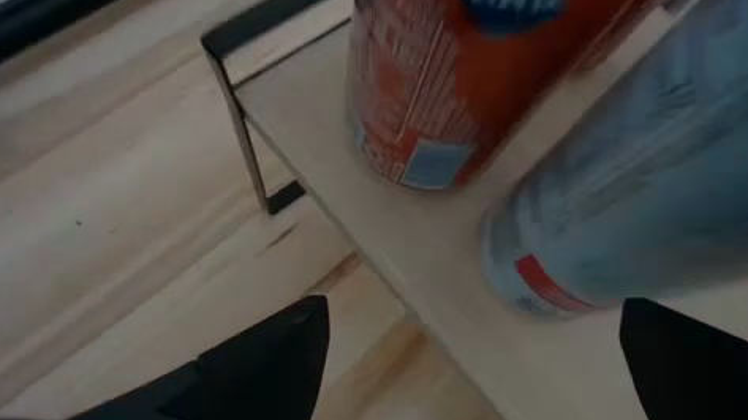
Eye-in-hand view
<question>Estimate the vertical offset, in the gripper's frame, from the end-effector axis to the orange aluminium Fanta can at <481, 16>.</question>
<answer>up: 0.061 metres</answer>
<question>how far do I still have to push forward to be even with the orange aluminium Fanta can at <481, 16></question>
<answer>0.013 metres</answer>
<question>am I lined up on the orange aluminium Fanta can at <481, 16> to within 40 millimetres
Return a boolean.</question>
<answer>false</answer>
